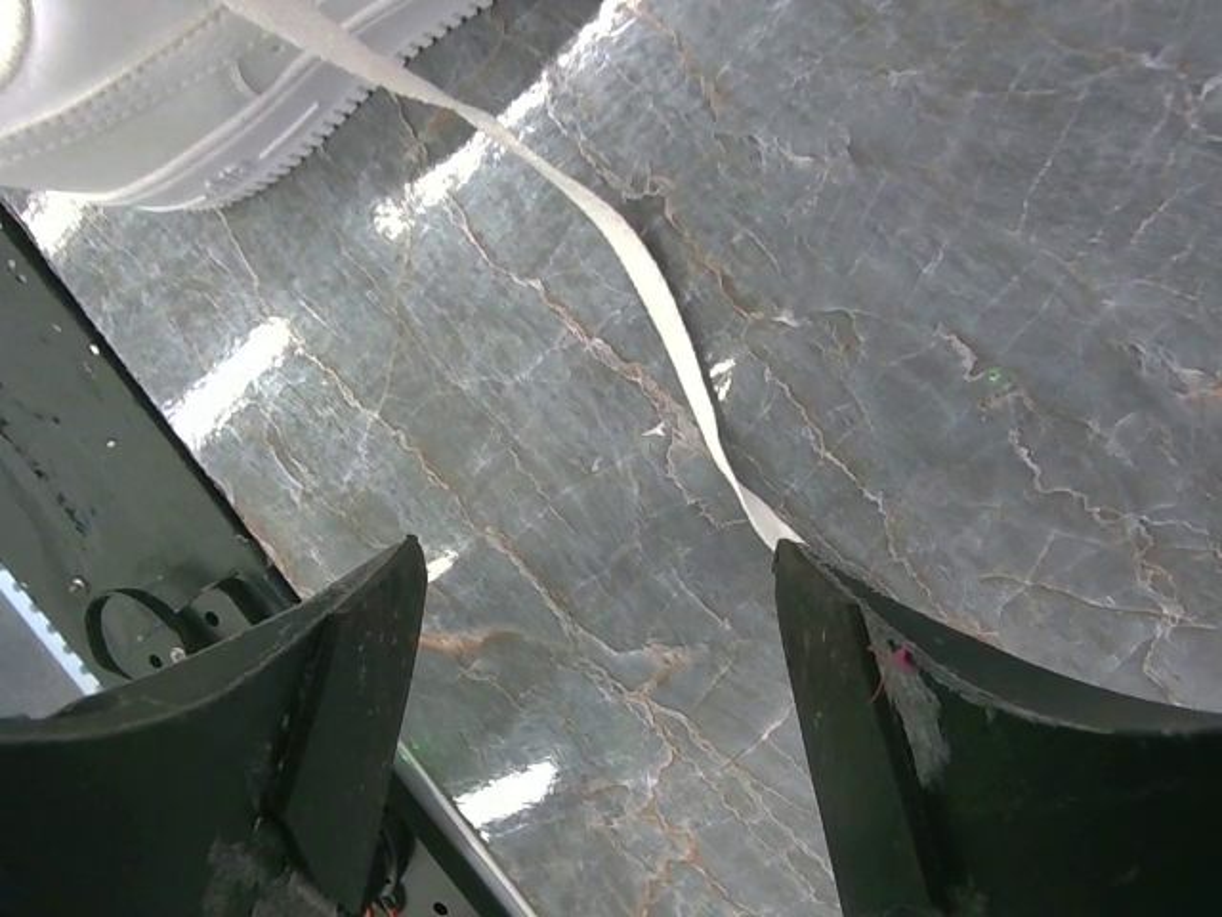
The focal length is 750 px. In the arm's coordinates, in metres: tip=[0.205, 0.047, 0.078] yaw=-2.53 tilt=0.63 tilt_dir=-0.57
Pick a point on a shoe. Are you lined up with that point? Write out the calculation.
Shoe: pixel (138, 104)
Where the gripper would land if lowered vertically: (665, 466)
Error right in the image ≈ -0.097 m
Error up in the image ≈ 0.089 m
Image right, in the arm's axes = (cos(yaw), sin(yaw)) = (cos(-2.53), sin(-2.53)) = (-0.819, -0.574)
Image up, in the arm's axes = (-sin(yaw), cos(yaw)) = (0.574, -0.819)
Move = error right · image right + error up · image up = -0.097 · (-0.819, -0.574) + 0.089 · (0.574, -0.819) = (0.131, -0.017) m
Target = tip + move = (0.205, 0.047) + (0.131, -0.017) = (0.336, 0.030) m
Distance to move = √(0.131² + (-0.017)²) = 0.132 m
Lined up (within 0.02 m)? 0.132 ≥ 0.02, so no
